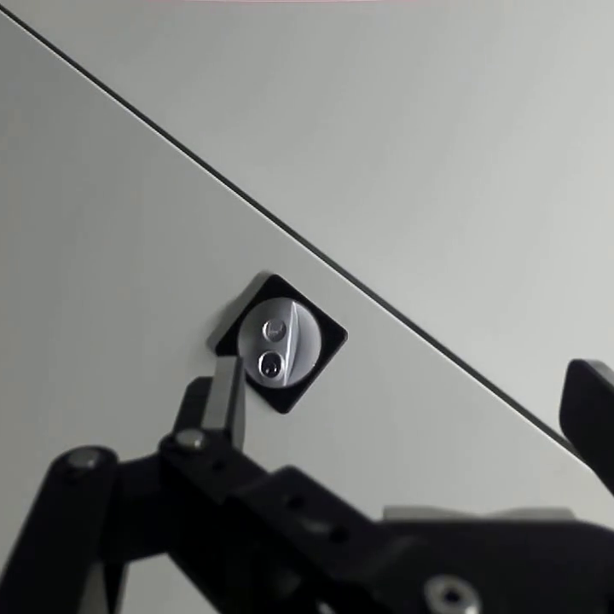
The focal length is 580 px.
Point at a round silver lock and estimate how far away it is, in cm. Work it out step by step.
Location: (280, 329)
Edge pixels: (263, 301), (296, 383)
Size in the image = √((296 − 263)² + (383 − 301)²) = 88 px
Actual size ≈ 7.8 cm
Depth = focal length × actual size ÷ size in the image = 580 × 7.8 ÷ 88 = 51.4 cm
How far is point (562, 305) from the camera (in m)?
0.455
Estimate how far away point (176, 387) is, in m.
0.538
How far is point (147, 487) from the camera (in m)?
0.112
